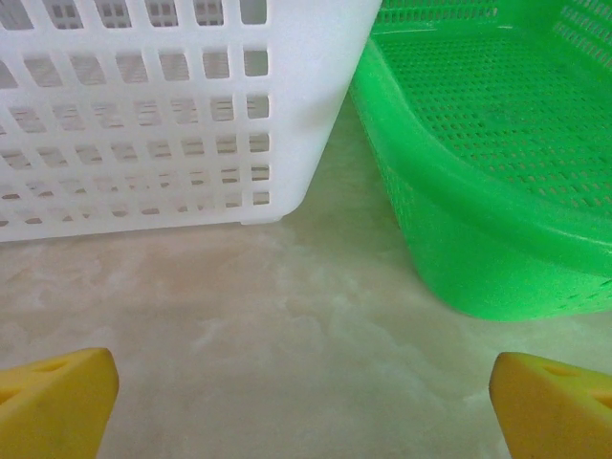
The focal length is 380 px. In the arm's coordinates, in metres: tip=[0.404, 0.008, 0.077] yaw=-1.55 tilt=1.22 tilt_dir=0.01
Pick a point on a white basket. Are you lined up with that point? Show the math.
White basket: at (154, 114)
Where the gripper would land if lowered vertically: (301, 441)
Error right in the picture: about -0.043 m
Error up in the picture: about 0.059 m
Picture right, in the arm's axes = (cos(yaw), sin(yaw)) = (cos(-1.55), sin(-1.55)) = (0.021, -1.000)
Picture up, in the arm's axes = (-sin(yaw), cos(yaw)) = (1.000, 0.021)
Move = error right * picture right + error up * picture up = -0.043 * (0.021, -1.000) + 0.059 * (1.000, 0.021) = (0.058, 0.044) m
New position = tip + move = (0.404, 0.008) + (0.058, 0.044) = (0.462, 0.052) m
Length of the move = sqrt(0.058^2 + 0.044^2) = 0.073 m
Lined up (within 0.02 m)? 0.073 >= 0.02, so no
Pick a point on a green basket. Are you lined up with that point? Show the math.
Green basket: at (483, 96)
Where the gripper would land if lowered vertically: (301, 441)
Error right in the picture: about 0.142 m
Error up in the picture: about 0.237 m
Picture right, in the arm's axes = (cos(yaw), sin(yaw)) = (cos(-1.55), sin(-1.55)) = (0.021, -1.000)
Picture up, in the arm's axes = (-sin(yaw), cos(yaw)) = (1.000, 0.021)
Move = error right * picture right + error up * picture up = 0.142 * (0.021, -1.000) + 0.237 * (1.000, 0.021) = (0.240, -0.137) m
New position = tip + move = (0.404, 0.008) + (0.240, -0.137) = (0.644, -0.129) m
Length of the move = sqrt(0.240^2 + (-0.137)^2) = 0.276 m
Lined up (within 0.02 m)? 0.276 >= 0.02, so no
